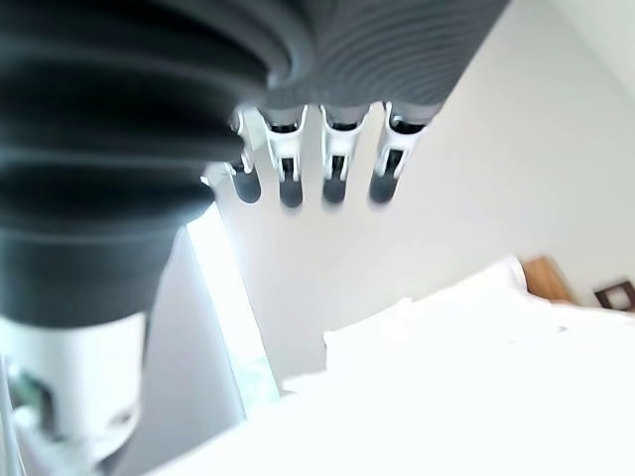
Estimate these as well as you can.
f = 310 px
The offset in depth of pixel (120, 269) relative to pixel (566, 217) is -712 mm.
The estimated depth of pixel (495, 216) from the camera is 852 mm.
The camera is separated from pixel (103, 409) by 86 mm.
